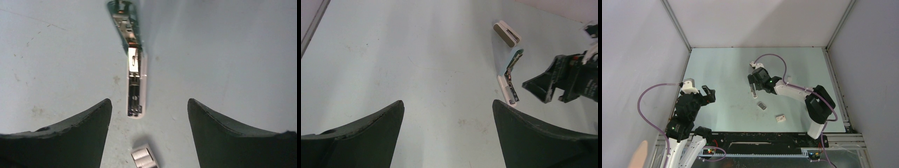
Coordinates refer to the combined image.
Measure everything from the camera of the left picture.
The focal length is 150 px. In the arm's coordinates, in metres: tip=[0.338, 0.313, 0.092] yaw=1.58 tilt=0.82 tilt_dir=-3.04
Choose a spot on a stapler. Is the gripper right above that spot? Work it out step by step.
Stapler: pixel (135, 75)
Going straight down, the gripper lands at: (155, 91)
Error right in the picture ≈ -0.023 m
Error up in the picture ≈ 0.026 m
Picture right, in the arm's axes = (cos(yaw), sin(yaw)) = (cos(1.58), sin(1.58)) = (-0.009, 1.000)
Picture up, in the arm's axes = (-sin(yaw), cos(yaw)) = (-1.000, -0.009)
Move = error right · picture right + error up · picture up = -0.023 · (-0.009, 1.000) + 0.026 · (-1.000, -0.009) = (-0.026, -0.023) m
New position = tip + move = (0.338, 0.313) + (-0.026, -0.023) = (0.312, 0.290) m
Length of the move = √((-0.026)² + (-0.023)²) = 0.035 m
Lined up (within 0.02 m)? 0.035 ≥ 0.02, so no
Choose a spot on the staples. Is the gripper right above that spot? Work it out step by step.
Staples: pixel (145, 158)
Going straight down, the gripper lands at: (155, 91)
Error right in the picture ≈ -0.016 m
Error up in the picture ≈ -0.108 m
Picture right, in the arm's axes = (cos(yaw), sin(yaw)) = (cos(1.58), sin(1.58)) = (-0.009, 1.000)
Picture up, in the arm's axes = (-sin(yaw), cos(yaw)) = (-1.000, -0.009)
Move = error right · picture right + error up · picture up = -0.016 · (-0.009, 1.000) + (-0.108) · (-1.000, -0.009) = (0.108, -0.015) m
New position = tip + move = (0.338, 0.313) + (0.108, -0.015) = (0.446, 0.298) m
Length of the move = √(0.108² + (-0.015)²) = 0.109 m
Lined up (within 0.02 m)? 0.109 ≥ 0.02, so no
